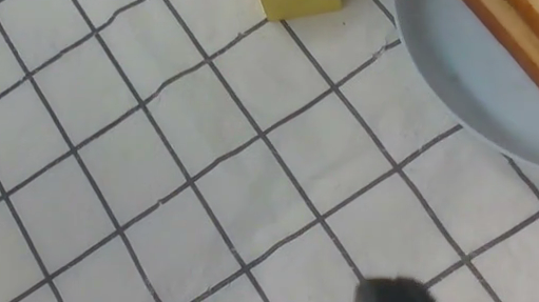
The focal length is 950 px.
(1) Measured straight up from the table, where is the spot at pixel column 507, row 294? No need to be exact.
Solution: Approximately 0cm
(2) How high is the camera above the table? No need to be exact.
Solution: Approximately 41cm
